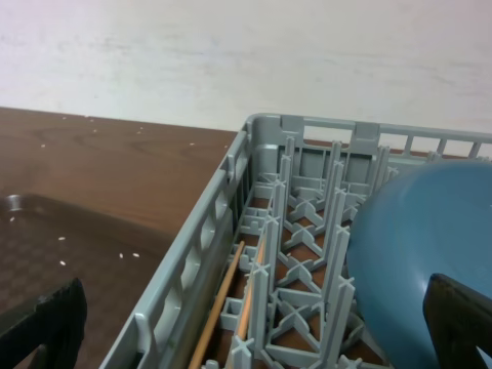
my fingertips and the light blue cup at <468, 220>, less than 0.5 m apart? Return a boolean.
Answer: true
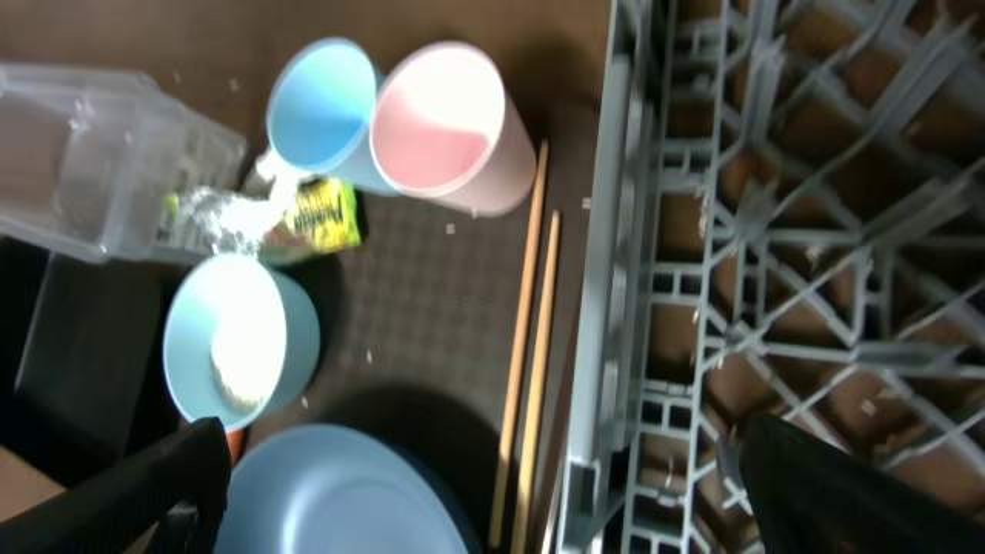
my fingertips and the dishwasher rack at <713, 60>, less than 0.37 m apart? Return a boolean.
Answer: true
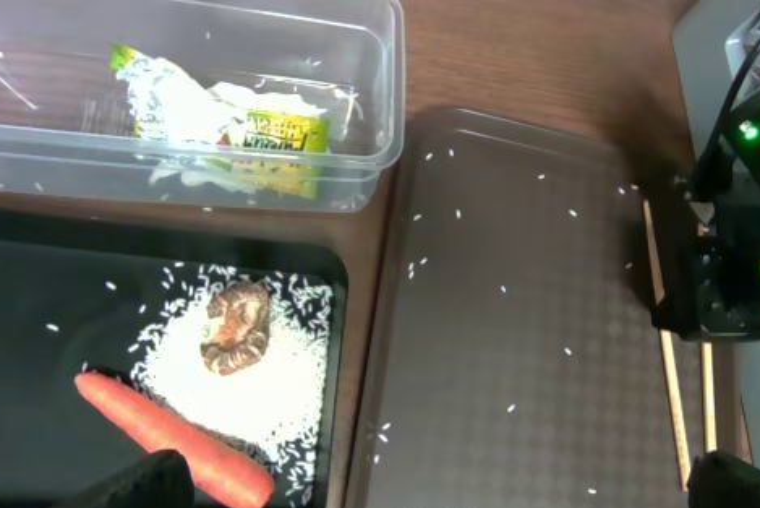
my fingertips and the black tray at <21, 445>, less than 0.19 m apart? Return a boolean.
Answer: false
